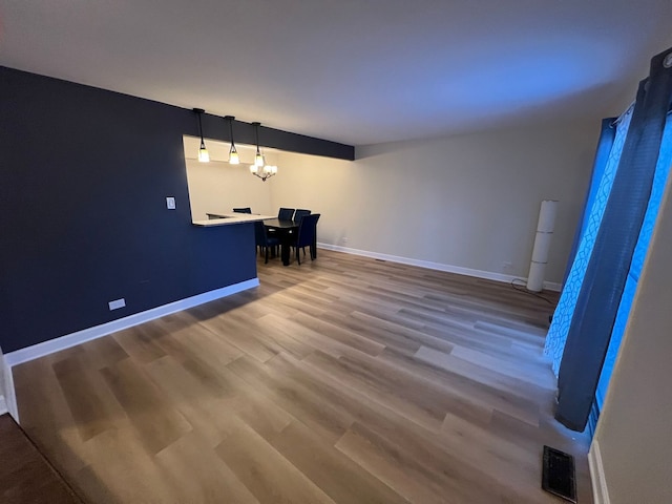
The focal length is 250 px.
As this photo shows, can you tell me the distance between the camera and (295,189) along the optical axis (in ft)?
21.9

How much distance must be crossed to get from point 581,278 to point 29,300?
4502mm

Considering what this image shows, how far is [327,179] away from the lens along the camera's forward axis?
600cm

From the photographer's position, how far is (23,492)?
924mm

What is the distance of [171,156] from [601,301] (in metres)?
3.84

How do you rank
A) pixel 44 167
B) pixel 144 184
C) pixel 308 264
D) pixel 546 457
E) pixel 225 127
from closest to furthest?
pixel 546 457
pixel 44 167
pixel 144 184
pixel 225 127
pixel 308 264

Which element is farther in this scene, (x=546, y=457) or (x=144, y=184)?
(x=144, y=184)

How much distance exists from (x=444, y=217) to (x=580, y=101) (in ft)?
7.53

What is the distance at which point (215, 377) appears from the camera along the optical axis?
2016mm

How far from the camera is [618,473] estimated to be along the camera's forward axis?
1.09 metres

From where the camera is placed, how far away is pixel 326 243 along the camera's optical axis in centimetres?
641

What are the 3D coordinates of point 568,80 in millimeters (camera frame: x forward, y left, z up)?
(2000, -1825, 1347)

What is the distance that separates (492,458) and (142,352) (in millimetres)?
2791

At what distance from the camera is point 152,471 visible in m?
1.33

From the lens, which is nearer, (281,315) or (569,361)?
(569,361)

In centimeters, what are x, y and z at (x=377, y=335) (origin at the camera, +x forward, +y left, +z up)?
(262, -43, -86)

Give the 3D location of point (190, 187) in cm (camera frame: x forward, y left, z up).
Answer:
(557, 318, 141)

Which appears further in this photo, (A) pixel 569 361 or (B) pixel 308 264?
(B) pixel 308 264

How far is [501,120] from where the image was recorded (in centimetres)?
322

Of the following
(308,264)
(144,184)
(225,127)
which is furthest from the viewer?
(308,264)

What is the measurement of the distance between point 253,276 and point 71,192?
7.21ft

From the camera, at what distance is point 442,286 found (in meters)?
3.97

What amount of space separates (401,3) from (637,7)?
109cm
